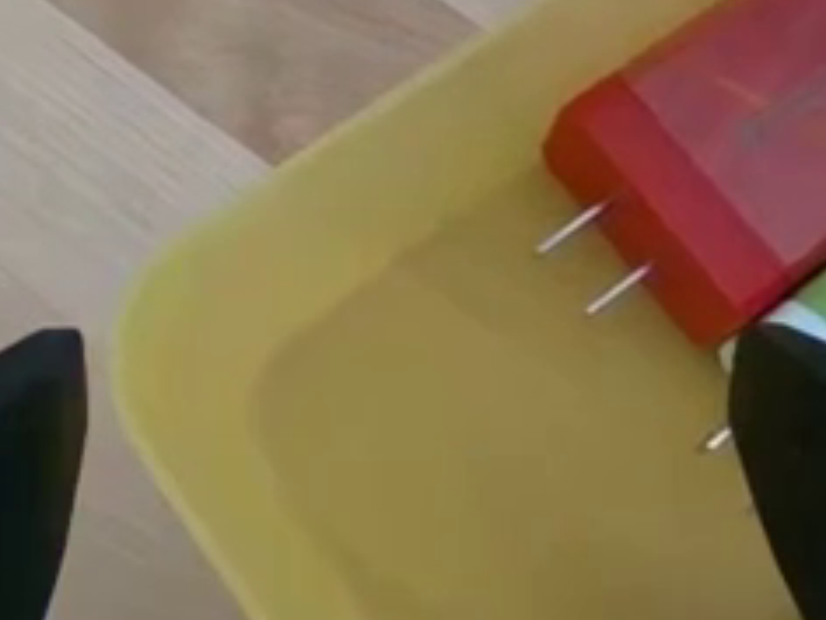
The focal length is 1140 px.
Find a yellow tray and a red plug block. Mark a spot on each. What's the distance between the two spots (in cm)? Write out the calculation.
Yellow tray: at (358, 401), depth ~ 20.3 cm
Red plug block: at (768, 131), depth ~ 18.4 cm
Difference in the image plane ~ 8.1 cm
Depth difference = 20.3 - 18.4 = 1.9 cm
Distance = sqrt(difference in the image plane**2 + depth difference**2) = sqrt(8.1**2 + 1.9**2) = 8.3 cm
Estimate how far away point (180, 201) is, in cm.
21.5
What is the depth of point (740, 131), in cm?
18.5
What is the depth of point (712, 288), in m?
0.180
